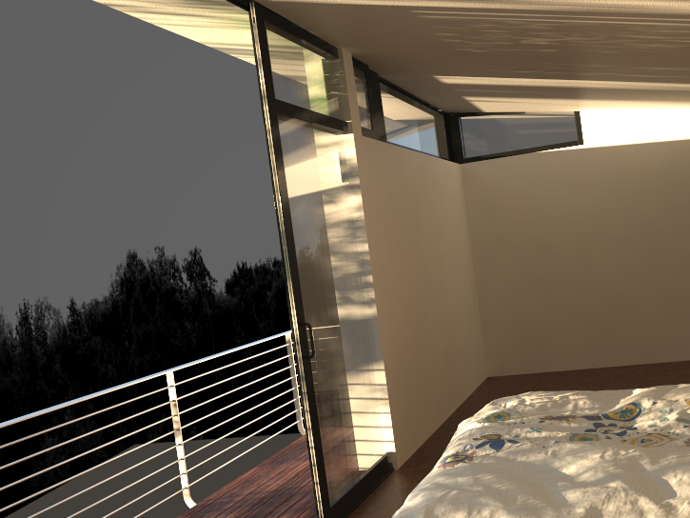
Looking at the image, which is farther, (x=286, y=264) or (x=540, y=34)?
(x=540, y=34)

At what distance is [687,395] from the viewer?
9.58ft

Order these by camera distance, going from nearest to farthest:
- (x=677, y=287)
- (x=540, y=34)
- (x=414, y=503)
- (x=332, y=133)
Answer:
(x=414, y=503), (x=540, y=34), (x=332, y=133), (x=677, y=287)

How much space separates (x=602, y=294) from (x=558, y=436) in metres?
4.82

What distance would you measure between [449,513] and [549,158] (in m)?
5.68

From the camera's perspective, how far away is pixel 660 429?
8.83ft

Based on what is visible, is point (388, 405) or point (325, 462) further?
point (388, 405)

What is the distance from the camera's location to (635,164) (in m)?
7.16

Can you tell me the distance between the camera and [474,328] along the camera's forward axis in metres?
7.40

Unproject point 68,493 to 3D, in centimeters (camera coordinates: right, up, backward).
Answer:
(-1125, -956, -3488)

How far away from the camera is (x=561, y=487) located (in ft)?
7.29

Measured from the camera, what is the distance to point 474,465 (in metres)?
2.54

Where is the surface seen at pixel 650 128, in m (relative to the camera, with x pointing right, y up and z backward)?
(2.63, 1.13, -7.10)

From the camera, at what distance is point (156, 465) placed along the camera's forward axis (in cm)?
3697

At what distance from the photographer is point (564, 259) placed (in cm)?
740

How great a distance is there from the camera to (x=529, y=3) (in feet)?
12.2

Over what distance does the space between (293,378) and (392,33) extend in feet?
9.46

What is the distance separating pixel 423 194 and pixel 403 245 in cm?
83

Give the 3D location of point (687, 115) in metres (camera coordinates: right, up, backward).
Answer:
(2.91, 1.22, -7.00)

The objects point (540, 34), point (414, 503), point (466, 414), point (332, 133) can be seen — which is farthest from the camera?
point (466, 414)

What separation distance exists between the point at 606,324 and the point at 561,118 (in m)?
1.87

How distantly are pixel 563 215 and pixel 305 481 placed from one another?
370 centimetres

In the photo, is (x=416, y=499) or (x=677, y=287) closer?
(x=416, y=499)
